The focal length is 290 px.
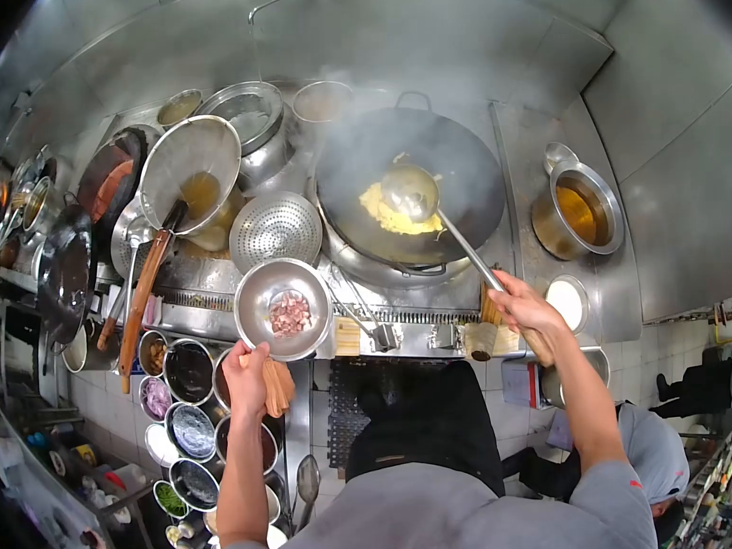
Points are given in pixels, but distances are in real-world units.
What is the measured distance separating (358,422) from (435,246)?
3.346ft

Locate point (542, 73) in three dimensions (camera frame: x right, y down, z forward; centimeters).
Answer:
(61.2, -72.7, 71.5)

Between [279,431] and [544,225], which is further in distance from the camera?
[544,225]

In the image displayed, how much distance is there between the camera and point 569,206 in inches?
27.67

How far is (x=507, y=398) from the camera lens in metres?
1.339

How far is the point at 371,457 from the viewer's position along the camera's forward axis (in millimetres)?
531

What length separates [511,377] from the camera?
1333 mm

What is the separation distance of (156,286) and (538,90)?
1.482 metres

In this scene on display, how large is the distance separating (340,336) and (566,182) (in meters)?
0.790

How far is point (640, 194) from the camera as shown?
0.560m

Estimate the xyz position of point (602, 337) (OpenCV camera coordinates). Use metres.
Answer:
(0.737, 0.200, 0.678)

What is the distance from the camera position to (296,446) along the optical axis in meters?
1.034

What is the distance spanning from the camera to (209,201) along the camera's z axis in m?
0.584

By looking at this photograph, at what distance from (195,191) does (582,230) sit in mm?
1056

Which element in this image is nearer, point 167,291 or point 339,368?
point 167,291

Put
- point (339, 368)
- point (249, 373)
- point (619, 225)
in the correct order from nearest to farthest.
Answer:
1. point (249, 373)
2. point (619, 225)
3. point (339, 368)

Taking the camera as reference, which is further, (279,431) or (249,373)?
(279,431)

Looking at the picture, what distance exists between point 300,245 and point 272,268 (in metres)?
0.308

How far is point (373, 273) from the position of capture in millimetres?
774

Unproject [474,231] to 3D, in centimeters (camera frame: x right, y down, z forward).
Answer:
(23.4, -9.4, 59.8)

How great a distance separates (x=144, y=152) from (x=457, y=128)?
96.9cm

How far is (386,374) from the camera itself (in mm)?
1398

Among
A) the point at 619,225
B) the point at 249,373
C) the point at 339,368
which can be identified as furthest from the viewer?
the point at 339,368
